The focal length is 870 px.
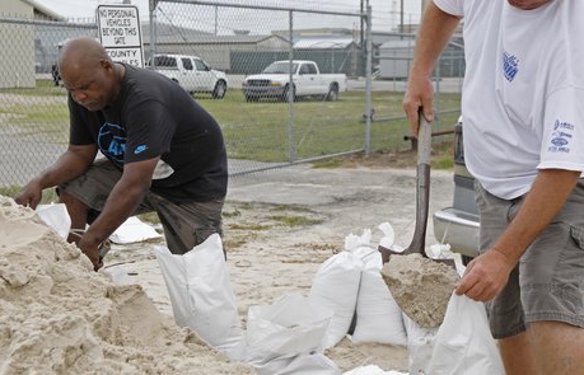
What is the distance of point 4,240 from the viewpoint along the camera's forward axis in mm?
2743

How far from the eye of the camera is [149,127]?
383 cm

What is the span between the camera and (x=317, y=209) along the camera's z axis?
9266mm

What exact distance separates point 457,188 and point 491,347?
2.56 metres

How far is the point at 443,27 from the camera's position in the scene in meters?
3.31

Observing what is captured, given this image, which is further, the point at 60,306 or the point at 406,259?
the point at 406,259

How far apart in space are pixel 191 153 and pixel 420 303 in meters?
1.64

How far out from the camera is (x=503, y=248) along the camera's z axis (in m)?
2.57

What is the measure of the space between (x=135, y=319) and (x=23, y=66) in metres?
11.8

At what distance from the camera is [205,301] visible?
348cm

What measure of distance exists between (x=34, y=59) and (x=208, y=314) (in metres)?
8.14

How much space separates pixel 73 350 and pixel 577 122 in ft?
4.98

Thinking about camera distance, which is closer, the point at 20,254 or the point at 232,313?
the point at 20,254

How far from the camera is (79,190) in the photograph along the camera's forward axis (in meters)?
4.37

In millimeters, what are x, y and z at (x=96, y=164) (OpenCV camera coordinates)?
(-1002, -117, 4430)

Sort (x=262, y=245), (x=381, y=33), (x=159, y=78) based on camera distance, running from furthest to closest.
(x=381, y=33) > (x=262, y=245) > (x=159, y=78)

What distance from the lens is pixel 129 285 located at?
2.85 metres

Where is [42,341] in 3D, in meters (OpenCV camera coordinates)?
(-0.60, 0.37, 2.09)

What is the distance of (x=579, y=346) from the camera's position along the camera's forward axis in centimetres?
266

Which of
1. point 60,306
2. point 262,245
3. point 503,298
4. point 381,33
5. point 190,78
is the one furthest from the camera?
point 381,33

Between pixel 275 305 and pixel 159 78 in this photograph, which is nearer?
pixel 275 305

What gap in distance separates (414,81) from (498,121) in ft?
1.96

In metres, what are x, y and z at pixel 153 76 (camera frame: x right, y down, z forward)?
(-0.66, -0.53, 4.13)
